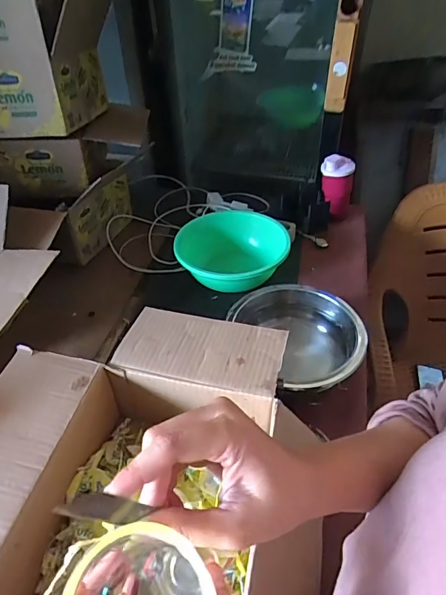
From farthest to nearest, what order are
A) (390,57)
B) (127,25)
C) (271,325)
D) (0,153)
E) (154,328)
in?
(390,57)
(127,25)
(0,153)
(271,325)
(154,328)

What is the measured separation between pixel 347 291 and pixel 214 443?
82.6 cm

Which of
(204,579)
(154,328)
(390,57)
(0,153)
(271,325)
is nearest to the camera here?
(204,579)

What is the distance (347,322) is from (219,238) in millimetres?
342

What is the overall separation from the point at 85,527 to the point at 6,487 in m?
0.102

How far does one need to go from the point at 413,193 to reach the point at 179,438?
3.811ft

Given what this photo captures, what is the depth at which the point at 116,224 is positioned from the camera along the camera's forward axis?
101.2 cm

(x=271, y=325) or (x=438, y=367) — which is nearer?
(x=271, y=325)

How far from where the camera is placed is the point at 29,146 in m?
0.852

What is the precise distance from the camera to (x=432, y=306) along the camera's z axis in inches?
49.26

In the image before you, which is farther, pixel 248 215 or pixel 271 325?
pixel 248 215

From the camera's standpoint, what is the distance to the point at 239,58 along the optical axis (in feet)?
3.429

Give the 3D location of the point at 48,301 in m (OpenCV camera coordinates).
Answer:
(-0.331, 0.008, 0.819)

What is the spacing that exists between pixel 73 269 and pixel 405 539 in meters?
0.801

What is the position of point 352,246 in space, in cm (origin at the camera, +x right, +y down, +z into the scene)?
(29.8, -11.7, 99.5)

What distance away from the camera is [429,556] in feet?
0.747

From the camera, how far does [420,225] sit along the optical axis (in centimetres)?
120.9

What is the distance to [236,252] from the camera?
93.2 centimetres

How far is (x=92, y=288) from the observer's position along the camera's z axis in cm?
87.6

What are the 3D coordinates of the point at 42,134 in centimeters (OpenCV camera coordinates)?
(-33.9, -30.7, 81.1)

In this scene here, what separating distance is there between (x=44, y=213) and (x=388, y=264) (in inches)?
35.68

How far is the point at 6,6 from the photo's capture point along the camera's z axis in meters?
0.704

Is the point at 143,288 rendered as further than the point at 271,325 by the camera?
Yes
